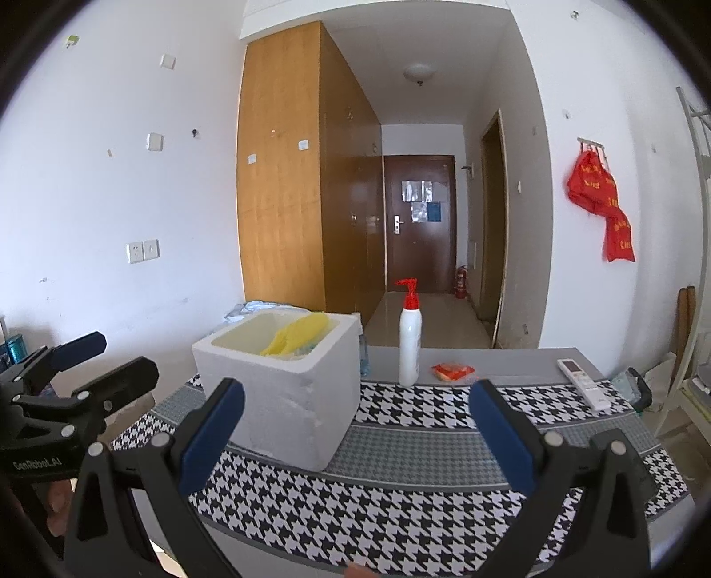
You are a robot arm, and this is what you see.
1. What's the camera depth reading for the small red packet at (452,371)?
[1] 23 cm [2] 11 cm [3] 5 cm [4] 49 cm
4
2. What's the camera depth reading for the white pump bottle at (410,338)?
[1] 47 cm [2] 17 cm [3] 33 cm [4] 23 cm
1
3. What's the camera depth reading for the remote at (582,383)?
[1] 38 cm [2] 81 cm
1
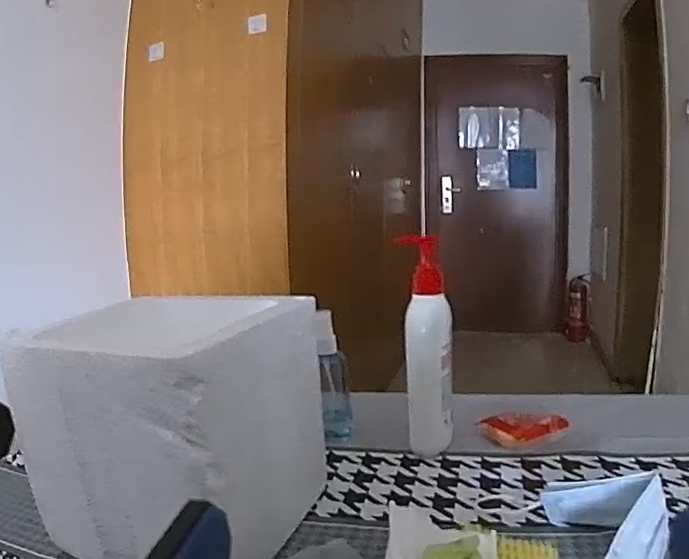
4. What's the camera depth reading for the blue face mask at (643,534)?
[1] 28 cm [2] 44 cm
1
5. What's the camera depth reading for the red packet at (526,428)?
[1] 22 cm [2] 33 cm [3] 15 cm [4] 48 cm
4
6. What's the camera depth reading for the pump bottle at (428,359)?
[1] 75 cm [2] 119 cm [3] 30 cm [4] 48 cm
4
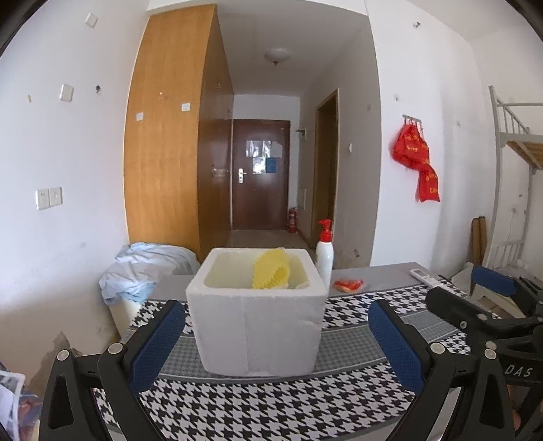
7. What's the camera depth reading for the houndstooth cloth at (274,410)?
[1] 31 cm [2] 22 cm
2
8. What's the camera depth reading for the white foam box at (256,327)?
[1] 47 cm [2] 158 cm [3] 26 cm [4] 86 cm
3
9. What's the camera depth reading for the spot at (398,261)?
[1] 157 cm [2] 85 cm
1
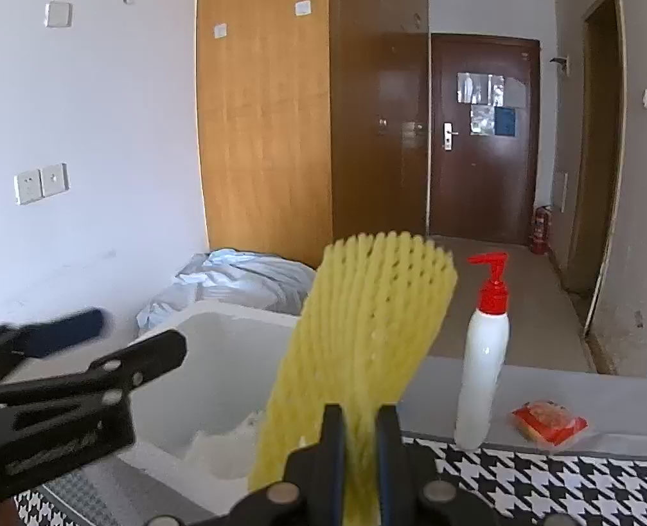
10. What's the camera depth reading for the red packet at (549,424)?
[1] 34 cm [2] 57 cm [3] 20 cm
1
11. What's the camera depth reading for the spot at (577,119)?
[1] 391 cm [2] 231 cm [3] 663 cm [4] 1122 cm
2
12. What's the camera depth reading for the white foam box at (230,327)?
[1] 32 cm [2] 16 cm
1
